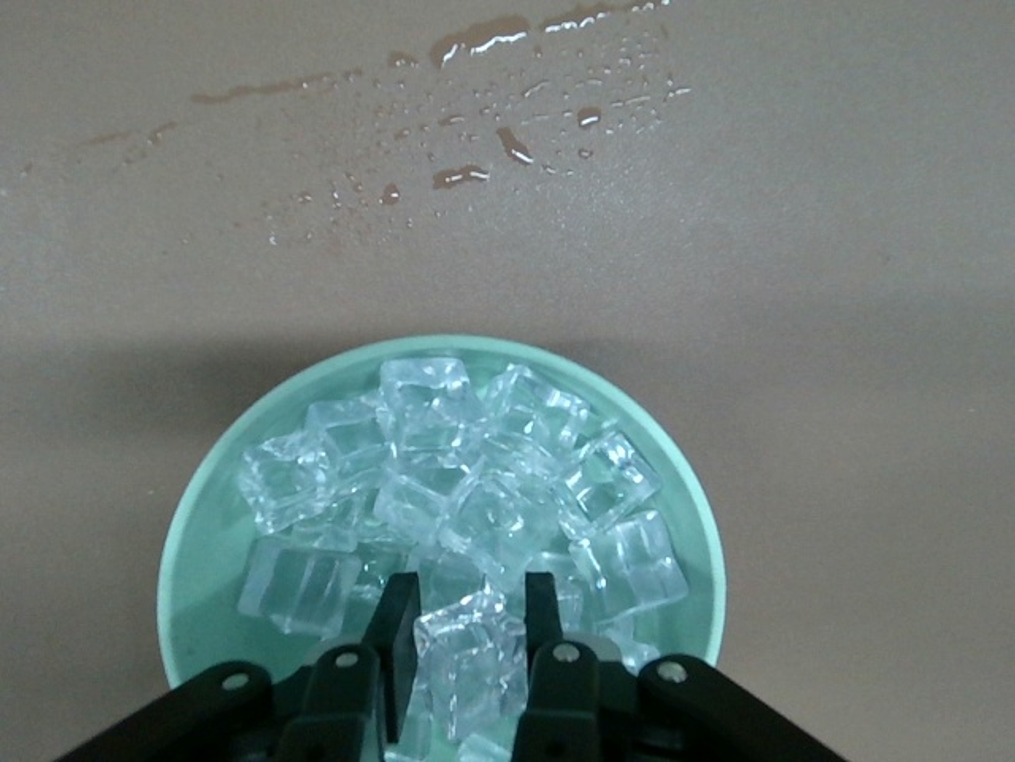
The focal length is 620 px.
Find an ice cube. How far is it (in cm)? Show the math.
Position in the image: (297, 588)
Opposite edges: (248, 576), (347, 601)
Apparent size = √((347 - 248)² + (601 - 576)²) = 102 px
Physical size ≈ 2.7 cm
Depth = focal length · physical size / apparent size = 620 · 2.7 / 102 = 16.4 cm
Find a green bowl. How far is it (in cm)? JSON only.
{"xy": [202, 631], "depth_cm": 15.1}
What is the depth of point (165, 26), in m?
0.17
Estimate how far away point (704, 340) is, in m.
0.20
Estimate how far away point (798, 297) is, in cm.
19.7
